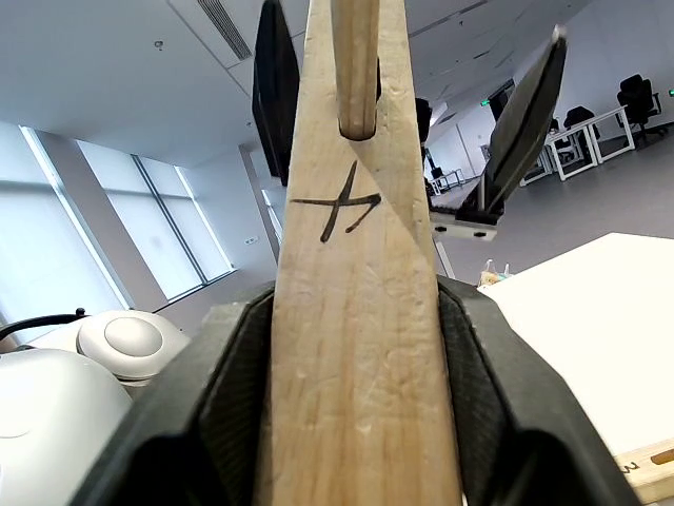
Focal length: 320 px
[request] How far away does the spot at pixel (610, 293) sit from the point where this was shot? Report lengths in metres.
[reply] 0.551
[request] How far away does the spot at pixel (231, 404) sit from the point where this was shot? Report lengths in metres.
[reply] 0.061
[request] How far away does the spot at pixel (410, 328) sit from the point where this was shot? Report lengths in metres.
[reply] 0.078
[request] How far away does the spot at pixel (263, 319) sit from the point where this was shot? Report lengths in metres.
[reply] 0.078
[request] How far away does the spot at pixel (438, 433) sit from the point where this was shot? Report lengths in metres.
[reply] 0.069
